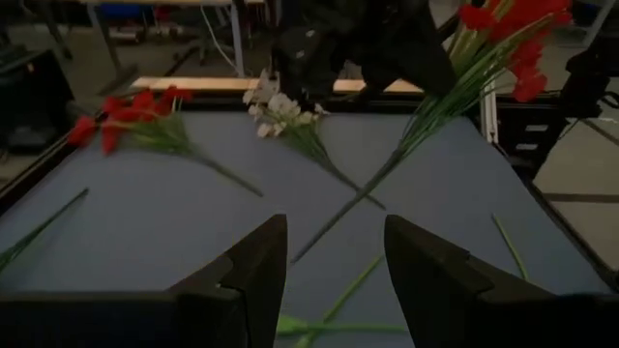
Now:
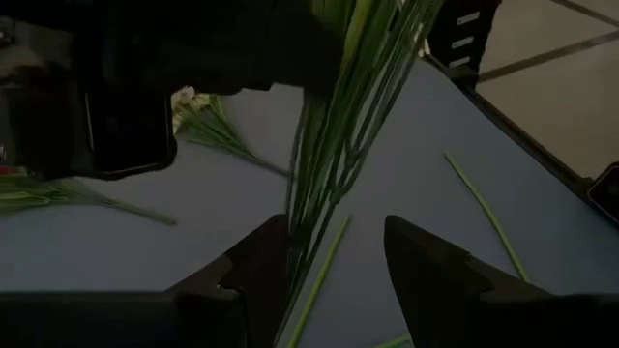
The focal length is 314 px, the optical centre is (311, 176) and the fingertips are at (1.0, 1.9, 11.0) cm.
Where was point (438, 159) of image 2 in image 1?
[486, 217]
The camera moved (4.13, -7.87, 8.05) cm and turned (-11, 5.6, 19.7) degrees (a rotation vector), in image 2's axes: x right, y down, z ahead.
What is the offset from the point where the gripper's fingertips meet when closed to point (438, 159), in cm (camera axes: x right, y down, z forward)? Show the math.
Same point in image 1: (486, 217)
Lens distortion: small
Without the rotation = (486, 217) rotated by (11, -5.6, -19.7) degrees = (443, 103)
Parallax in y = 103 − 159 = -56 px
Pixels from centre = 103 − 176 = -73 px
Depth = (focal length × move down − pixels from centre × move ahead) ÷ parallax = (314 × (-7.87) − (-73) × 8.05) ÷ (-56) = (-2471.18 − (-587.65)) ÷ (-56) = -1883.53 ÷ (-56) = 33.6 cm
Right of the camera = (x − centre x) × depth ÷ focal length = (438 − 311) × 33.6 ÷ 314 = 13.6 cm
Down from the camera = (y − centre y) × depth ÷ focal length = (159 − 176) × 33.6 ÷ 314 = -1.8 cm
Offset = (right, down, depth) − fingertips = (13.6, -1.8, 33.6) − (1.0, 1.9, 11.0) = (12.6, -3.7, 22.6) cm
Is that point where the fingertips would close? no
